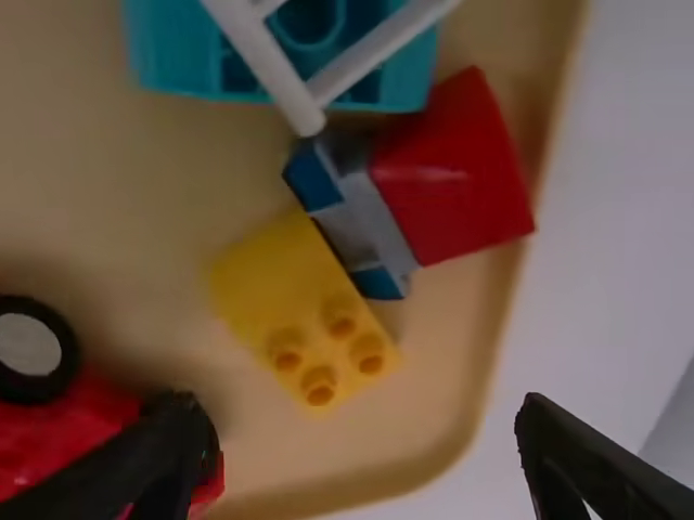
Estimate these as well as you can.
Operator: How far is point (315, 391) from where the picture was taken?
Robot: 117 mm
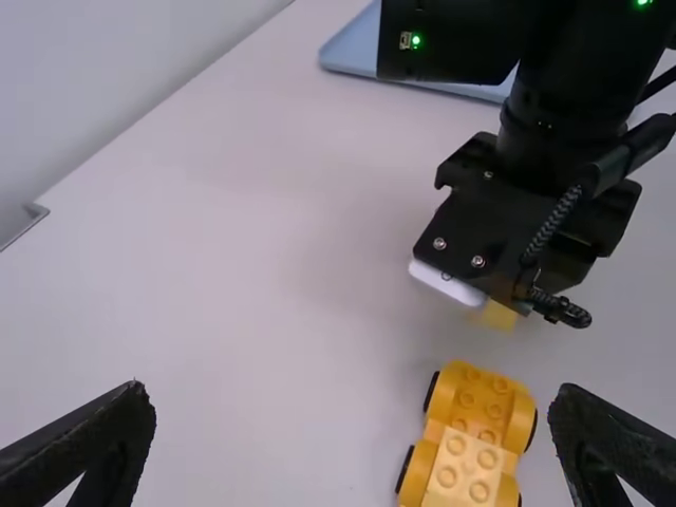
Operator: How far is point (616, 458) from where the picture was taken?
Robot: 72 mm
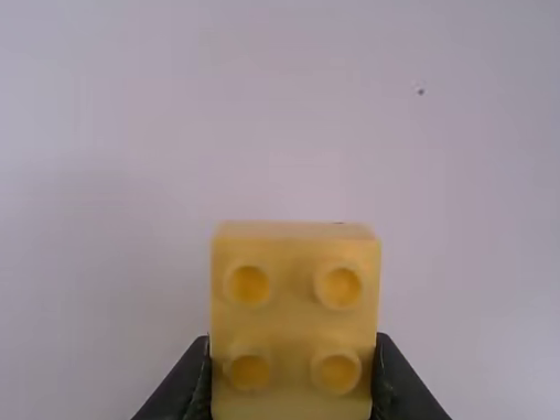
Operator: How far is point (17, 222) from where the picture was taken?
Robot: 151 mm
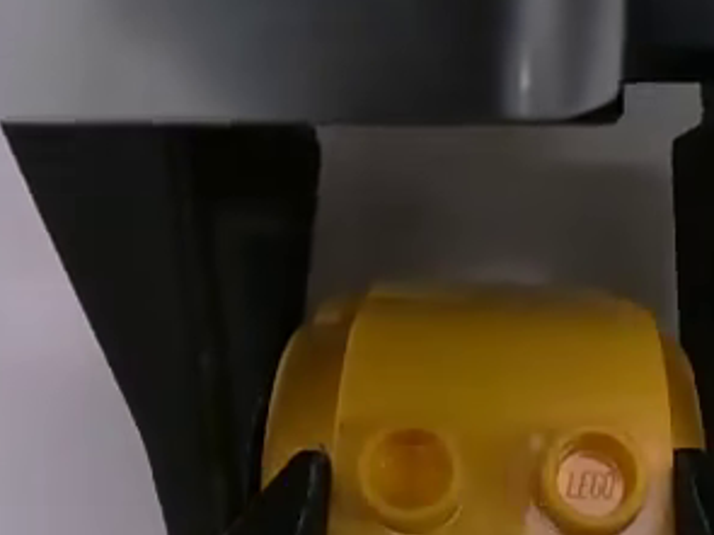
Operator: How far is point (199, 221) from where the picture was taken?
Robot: 103 mm
